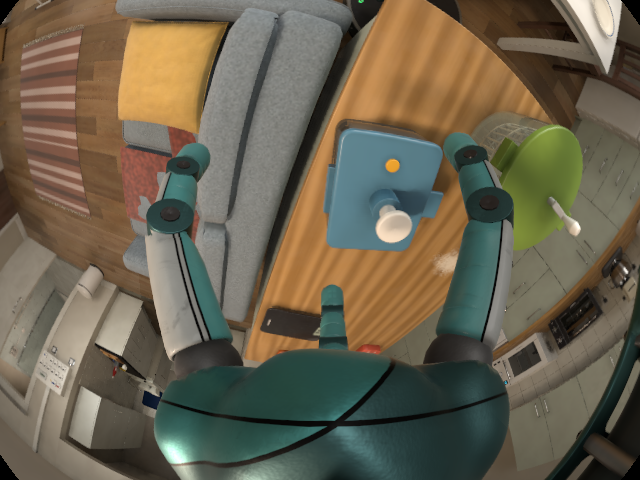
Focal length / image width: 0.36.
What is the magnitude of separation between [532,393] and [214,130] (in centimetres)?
282.8

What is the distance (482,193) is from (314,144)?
1.863 feet

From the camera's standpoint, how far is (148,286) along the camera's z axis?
210.2cm

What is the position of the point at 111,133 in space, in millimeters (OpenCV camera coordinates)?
(-1463, -747, 1035)

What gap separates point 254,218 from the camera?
645 mm

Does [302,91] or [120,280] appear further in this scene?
[120,280]

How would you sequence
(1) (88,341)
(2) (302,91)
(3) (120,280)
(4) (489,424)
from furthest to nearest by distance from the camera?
(3) (120,280), (1) (88,341), (2) (302,91), (4) (489,424)

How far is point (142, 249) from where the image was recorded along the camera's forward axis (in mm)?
1071

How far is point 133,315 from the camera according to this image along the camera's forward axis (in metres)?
2.118

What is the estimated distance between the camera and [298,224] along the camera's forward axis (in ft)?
1.602

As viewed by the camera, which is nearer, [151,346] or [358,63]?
[358,63]

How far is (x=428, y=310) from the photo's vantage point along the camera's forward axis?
2.413ft

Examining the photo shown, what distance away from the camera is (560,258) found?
102.1 cm

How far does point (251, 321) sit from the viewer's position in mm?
2466

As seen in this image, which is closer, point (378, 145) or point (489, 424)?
point (489, 424)

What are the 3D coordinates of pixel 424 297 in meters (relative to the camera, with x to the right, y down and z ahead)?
(0.336, 0.185, 0.680)

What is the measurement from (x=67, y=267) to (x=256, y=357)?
11.869 feet

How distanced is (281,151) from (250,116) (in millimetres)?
114

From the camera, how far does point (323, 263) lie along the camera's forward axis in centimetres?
56.6

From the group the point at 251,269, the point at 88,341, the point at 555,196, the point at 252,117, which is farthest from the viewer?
the point at 88,341

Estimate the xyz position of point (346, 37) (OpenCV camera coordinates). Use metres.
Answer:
(0.132, -1.011, 0.844)

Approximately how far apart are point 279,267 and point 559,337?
199.7cm

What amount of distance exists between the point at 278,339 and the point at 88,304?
287.0 cm
